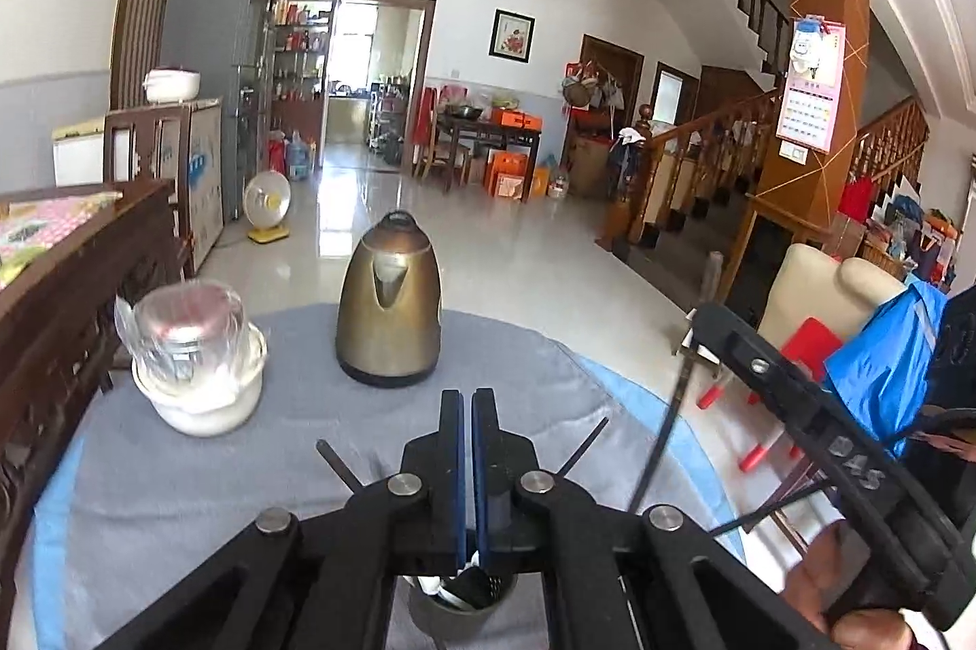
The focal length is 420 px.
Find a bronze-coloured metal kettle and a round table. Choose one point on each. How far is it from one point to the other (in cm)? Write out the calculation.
Bronze-coloured metal kettle: at (389, 317), depth ≈ 53.0 cm
Round table: at (202, 480), depth ≈ 36.7 cm
Gap in the image plane ≈ 26.5 cm
Depth gap = 53.0 − 36.7 = 16.3 cm
Distance = √(gap in the image plane² + depth gap²) = √(26.5² + 16.3²) = 31.1 cm
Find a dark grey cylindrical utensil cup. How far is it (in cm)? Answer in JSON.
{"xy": [461, 616], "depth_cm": 24.3}
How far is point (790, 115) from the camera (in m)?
1.450
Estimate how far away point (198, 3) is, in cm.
176.3
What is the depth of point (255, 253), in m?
2.196
